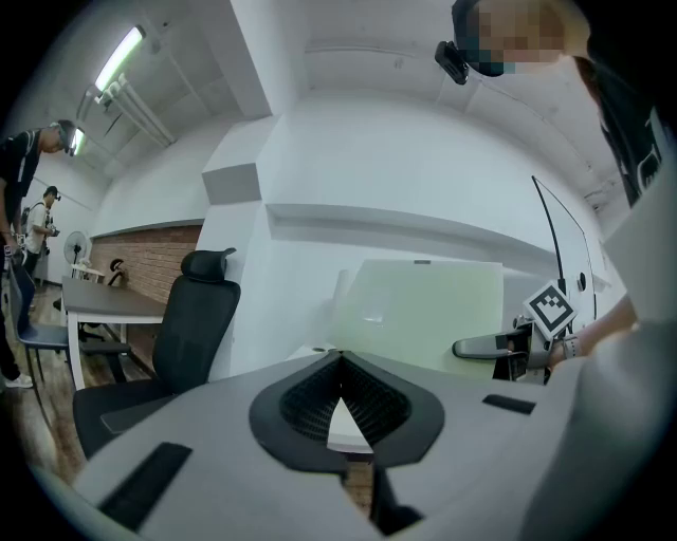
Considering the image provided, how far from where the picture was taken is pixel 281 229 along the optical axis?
3.077ft

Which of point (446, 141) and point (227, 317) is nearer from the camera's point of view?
point (227, 317)

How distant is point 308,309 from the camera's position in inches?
32.77

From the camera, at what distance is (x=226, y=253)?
0.579 metres

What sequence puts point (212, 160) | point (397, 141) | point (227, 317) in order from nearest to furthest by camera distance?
point (227, 317), point (212, 160), point (397, 141)

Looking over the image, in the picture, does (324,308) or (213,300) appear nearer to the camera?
(213,300)

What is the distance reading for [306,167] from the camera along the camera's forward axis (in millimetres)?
845

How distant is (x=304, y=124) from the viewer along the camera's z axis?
3.132 ft

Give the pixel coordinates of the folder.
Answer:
(423, 310)

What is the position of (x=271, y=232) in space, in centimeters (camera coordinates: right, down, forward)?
(-40.5, -23.0, 91.7)

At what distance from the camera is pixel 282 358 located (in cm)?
77.9

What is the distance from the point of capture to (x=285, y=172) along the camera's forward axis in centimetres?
84.7

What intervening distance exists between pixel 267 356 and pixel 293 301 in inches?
13.84

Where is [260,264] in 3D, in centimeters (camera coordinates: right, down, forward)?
(-43.0, -3.3, 83.8)

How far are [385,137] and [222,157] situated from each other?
3.451ft

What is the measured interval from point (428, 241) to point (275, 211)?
3.081 feet

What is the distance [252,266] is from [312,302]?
1.208 ft

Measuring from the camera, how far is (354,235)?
908 mm
